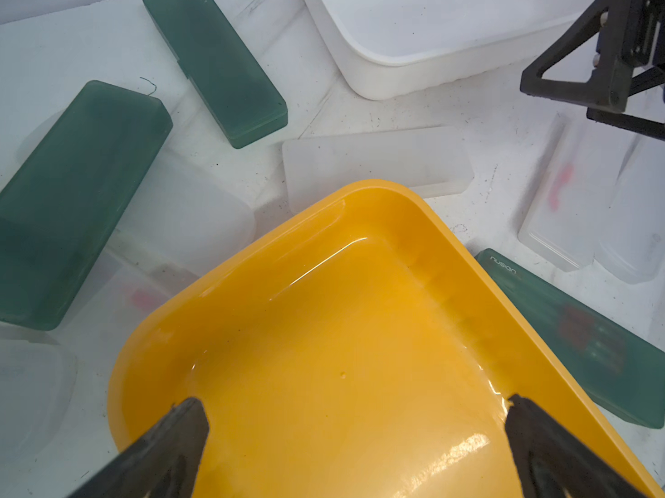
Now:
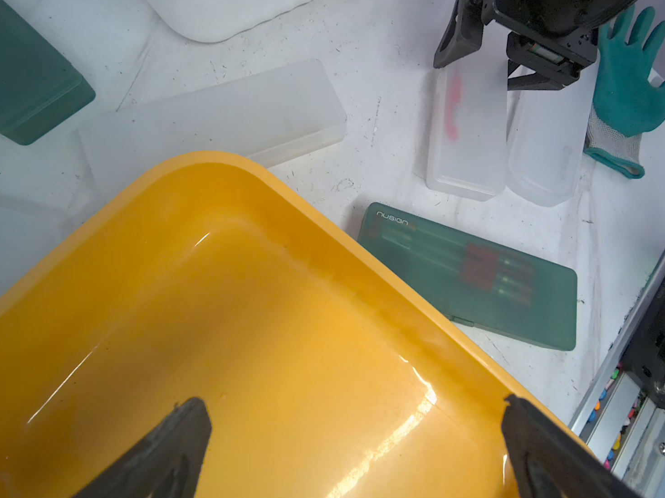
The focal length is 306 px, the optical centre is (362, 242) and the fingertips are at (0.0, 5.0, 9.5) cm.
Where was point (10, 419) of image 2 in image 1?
[201, 342]
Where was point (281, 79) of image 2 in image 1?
[426, 137]
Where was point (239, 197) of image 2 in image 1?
[387, 219]
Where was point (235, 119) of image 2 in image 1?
[389, 160]
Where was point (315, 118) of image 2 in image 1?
[446, 171]
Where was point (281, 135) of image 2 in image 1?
[420, 179]
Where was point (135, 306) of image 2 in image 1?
[289, 286]
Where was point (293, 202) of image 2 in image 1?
[443, 231]
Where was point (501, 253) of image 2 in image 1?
[596, 320]
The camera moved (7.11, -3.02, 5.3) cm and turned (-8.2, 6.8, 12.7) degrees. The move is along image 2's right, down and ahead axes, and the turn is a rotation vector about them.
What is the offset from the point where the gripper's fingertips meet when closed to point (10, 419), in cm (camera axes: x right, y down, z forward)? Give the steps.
In image 1: (201, 342)
Lens distortion: small
Corrected for the turn = (201, 342) rotated by (8.2, -6.8, -12.7) degrees = (183, 338)
Parallax in x = 183 - 10 = 173 px
Pixels from centre = 183 - 362 = -179 px
Depth = (focal length * move right - pixels from centre * move ahead) / parallax = (306 * 7.11 - (-179) * 5.3) / 173 = (2175.66 - (-948.7)) / 173 = 3124.36 / 173 = 18.1 cm
Right of the camera: about -20.9 cm
Down from the camera: about 9.9 cm
Offset = (right, down, depth) - fingertips = (-20.9, 9.9, 18.1) - (0.0, 5.0, 9.5) = (-20.9, 4.9, 8.6) cm
Between the fingers? no
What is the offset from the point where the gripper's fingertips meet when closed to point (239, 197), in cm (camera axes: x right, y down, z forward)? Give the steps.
In image 1: (387, 219)
Lens distortion: small
Corrected for the turn = (387, 219) rotated by (8.2, -6.8, -12.7) degrees = (340, 174)
Parallax in x = 340 - 239 = 101 px
Pixels from centre = 340 - 362 = -22 px
Depth = (focal length * move right - pixels from centre * move ahead) / parallax = (306 * 7.11 - (-22) * 5.3) / 101 = (2175.66 - (-116.6)) / 101 = 2292.26 / 101 = 22.7 cm
Right of the camera: about -9.2 cm
Down from the camera: about -3.2 cm
Offset = (right, down, depth) - fingertips = (-9.2, -3.2, 22.7) - (0.0, 5.0, 9.5) = (-9.2, -8.2, 13.2) cm
Between the fingers? no
